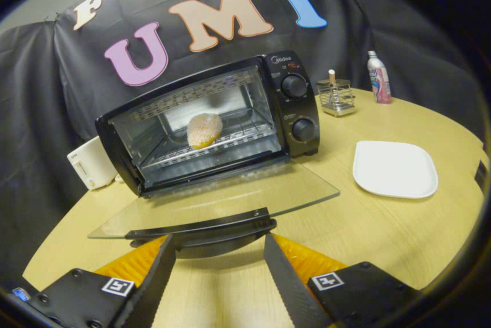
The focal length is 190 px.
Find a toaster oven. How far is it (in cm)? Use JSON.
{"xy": [277, 117], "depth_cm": 25.7}
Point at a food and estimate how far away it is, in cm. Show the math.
Location: (206, 123)
Endpoints: (187, 131), (221, 131)
Size in the image = 221 - 187 = 34 px
True size ≈ 5.7 cm
Distance from the camera = focal length * true size / size in the image = 190 * 5.7 / 34 = 31.9 cm
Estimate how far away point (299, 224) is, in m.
0.19
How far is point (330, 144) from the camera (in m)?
0.31
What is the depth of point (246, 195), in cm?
26.9
